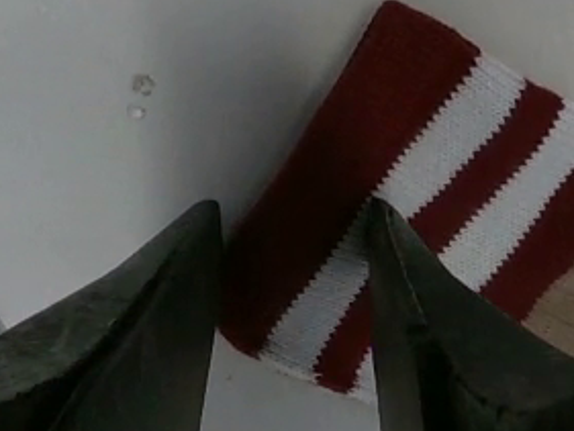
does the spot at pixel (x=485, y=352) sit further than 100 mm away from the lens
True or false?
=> False.
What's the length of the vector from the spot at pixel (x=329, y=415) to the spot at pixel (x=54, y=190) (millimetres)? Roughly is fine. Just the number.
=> 73
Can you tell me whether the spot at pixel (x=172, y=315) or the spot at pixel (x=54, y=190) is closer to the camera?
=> spot at pixel (x=172, y=315)
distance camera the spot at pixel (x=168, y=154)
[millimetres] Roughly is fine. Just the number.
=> 145
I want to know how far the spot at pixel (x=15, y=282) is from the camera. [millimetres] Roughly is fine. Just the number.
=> 155
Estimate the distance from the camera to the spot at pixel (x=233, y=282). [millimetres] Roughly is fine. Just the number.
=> 156
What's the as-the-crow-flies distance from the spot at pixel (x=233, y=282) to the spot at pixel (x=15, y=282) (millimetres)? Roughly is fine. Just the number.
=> 41
